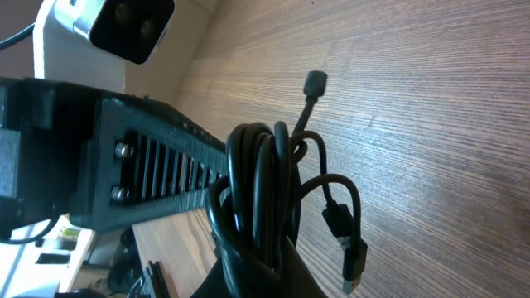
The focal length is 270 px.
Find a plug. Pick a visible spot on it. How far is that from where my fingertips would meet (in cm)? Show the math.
Where the fingertips would meet: pixel (261, 246), depth: about 9.5 cm
Plug: pixel (356, 252), depth: about 13.9 cm
Ahead = object depth - fingertip depth = 13.9 - 9.5 = 4.4 cm
Right of the fingertips: about 4.9 cm
Down from the fingertips: about 2.0 cm
Distance = sqrt(ahead^2 + right^2 + down^2) = sqrt(4.4^2 + 4.9^2 + 2.0^2) = 6.9 cm
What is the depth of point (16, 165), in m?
0.107
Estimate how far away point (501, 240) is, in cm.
15.8
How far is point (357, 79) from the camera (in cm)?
28.8
